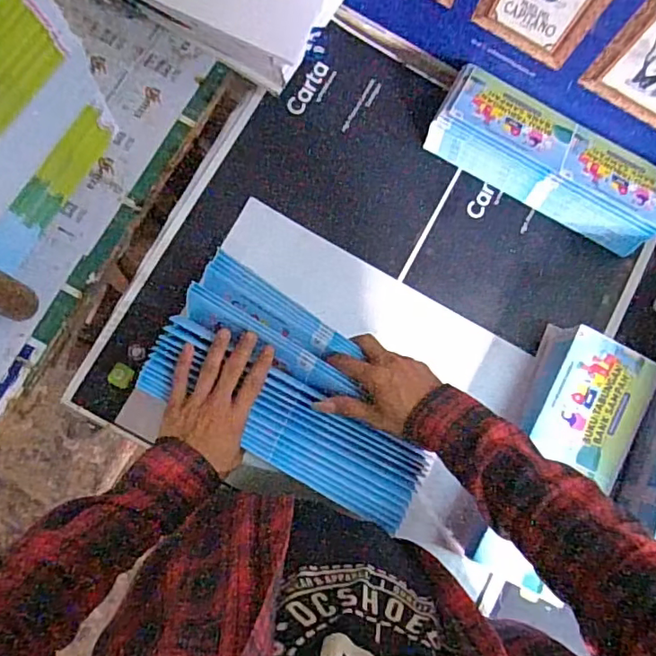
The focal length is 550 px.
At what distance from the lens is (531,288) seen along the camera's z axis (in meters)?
0.726

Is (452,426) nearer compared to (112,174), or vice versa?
(452,426)

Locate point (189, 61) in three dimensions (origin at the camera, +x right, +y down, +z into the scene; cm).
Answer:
(-17.1, -33.0, 70.7)

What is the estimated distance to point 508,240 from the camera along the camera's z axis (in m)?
0.735

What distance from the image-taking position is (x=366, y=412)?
0.544 meters

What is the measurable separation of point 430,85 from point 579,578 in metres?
0.637

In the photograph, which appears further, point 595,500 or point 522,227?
point 522,227

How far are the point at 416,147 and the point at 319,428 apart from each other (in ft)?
1.389

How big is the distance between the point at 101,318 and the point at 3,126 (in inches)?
9.08

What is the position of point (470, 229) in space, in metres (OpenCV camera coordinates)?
(0.192, -0.131, 0.737)

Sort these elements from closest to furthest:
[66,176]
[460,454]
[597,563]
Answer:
[597,563]
[460,454]
[66,176]

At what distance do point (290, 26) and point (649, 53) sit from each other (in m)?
0.398

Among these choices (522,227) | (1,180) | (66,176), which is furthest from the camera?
(522,227)

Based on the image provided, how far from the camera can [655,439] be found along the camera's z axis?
616mm

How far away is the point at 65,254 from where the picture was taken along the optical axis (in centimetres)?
65.5

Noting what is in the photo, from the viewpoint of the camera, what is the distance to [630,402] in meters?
0.642

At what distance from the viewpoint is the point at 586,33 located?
0.618 meters

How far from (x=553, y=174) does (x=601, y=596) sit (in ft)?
1.621

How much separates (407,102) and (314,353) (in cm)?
40.0

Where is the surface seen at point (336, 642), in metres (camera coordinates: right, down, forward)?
(0.005, 0.176, 0.301)

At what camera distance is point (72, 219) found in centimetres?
65.8

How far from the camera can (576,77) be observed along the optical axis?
2.213ft
